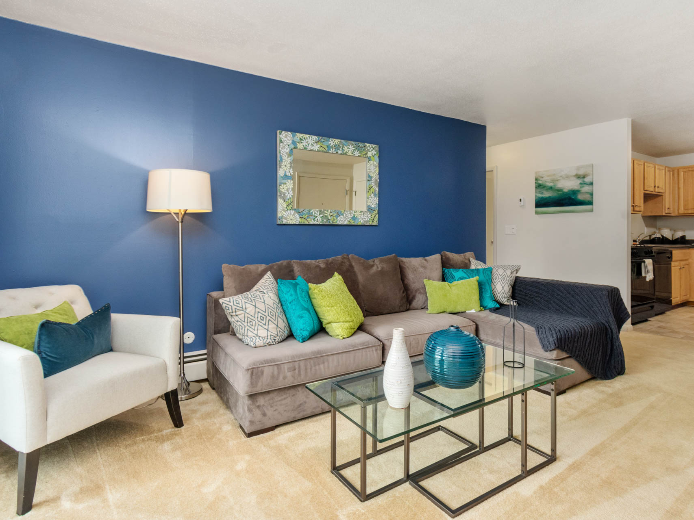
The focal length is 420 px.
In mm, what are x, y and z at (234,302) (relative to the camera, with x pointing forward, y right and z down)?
(2494, -665, 251)

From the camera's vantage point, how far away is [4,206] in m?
2.51

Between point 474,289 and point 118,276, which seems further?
point 474,289

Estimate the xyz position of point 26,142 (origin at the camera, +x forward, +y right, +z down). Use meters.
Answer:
(2.54, -1.91, -0.70)

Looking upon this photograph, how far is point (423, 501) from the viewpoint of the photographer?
1658 mm

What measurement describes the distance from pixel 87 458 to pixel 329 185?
2.47 meters

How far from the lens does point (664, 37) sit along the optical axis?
8.40 feet

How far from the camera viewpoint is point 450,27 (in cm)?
247

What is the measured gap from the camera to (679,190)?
6.25 metres

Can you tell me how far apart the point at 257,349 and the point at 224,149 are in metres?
1.60

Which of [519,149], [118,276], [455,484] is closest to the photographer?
[455,484]

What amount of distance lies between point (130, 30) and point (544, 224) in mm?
4725

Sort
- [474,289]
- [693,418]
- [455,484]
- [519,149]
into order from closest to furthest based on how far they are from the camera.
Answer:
[455,484], [693,418], [474,289], [519,149]

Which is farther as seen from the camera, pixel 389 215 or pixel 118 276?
pixel 389 215

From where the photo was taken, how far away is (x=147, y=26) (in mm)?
2519

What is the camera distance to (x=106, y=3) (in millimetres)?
2286

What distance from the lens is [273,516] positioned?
5.17 feet

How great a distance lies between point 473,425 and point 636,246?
3991mm

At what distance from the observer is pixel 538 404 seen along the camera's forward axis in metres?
2.55

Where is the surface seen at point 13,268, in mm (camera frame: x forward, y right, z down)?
(2540, -1984, 52)

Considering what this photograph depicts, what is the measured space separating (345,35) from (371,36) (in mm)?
160

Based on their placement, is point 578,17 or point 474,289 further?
point 474,289

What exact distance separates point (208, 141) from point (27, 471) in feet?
7.30
